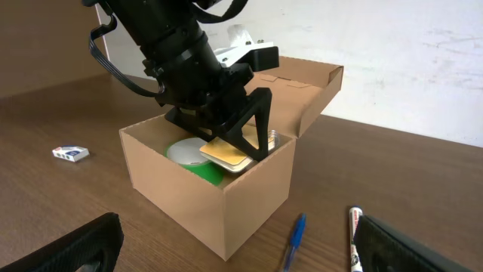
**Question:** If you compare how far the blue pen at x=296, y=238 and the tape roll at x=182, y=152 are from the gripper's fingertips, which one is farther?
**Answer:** The tape roll.

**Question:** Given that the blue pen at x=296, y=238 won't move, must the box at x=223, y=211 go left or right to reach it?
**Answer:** Right.

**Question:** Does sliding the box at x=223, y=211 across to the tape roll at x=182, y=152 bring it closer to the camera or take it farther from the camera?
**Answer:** Farther.

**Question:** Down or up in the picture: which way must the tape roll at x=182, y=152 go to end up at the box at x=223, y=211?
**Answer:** Down.

